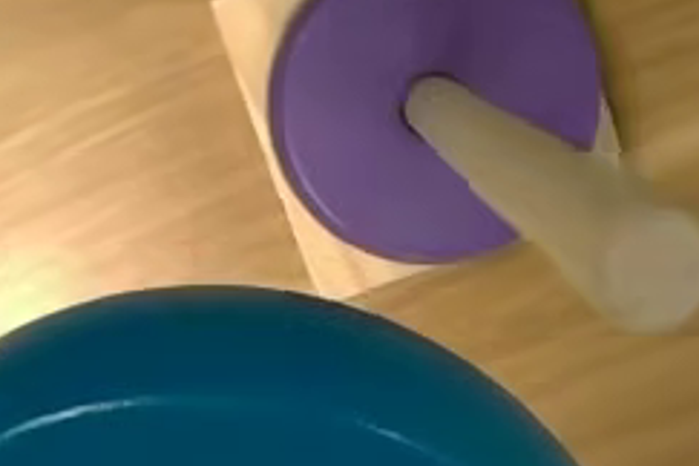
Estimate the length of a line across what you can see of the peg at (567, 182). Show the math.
True span ≈ 1.5 cm
Edge pixels: (525, 240), (592, 150)
Apparent span = sqrt((592 - 525)^2 + (240 - 150)^2) = 112 px
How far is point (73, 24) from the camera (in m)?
0.297
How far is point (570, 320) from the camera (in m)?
0.311
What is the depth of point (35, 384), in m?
0.079
